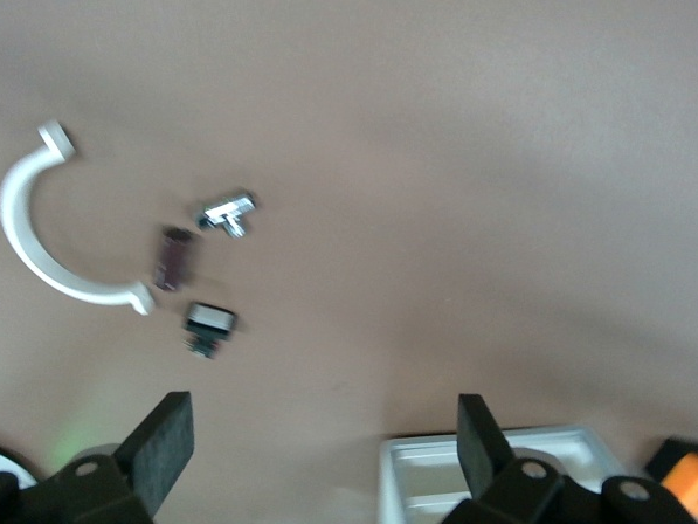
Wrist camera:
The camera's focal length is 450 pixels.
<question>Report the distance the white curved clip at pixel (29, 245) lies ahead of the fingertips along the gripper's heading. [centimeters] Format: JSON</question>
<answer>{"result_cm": 28.9}</answer>
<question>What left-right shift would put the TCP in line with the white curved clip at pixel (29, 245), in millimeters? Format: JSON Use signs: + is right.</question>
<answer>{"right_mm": -314}</answer>
